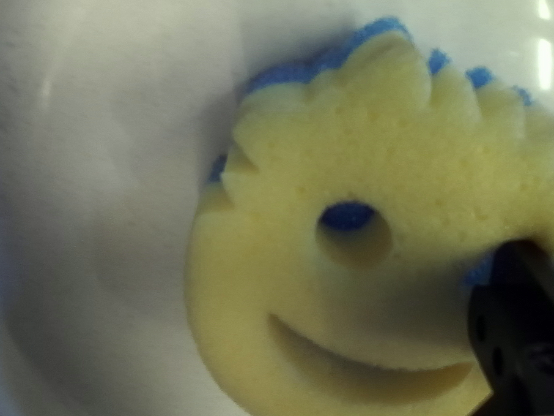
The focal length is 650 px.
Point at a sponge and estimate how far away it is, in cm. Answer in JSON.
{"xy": [387, 160], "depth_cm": 13.8}
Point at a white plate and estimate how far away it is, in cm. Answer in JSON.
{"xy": [55, 308], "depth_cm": 18.8}
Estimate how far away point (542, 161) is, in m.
0.134
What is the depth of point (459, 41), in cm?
17.3
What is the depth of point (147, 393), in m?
0.212
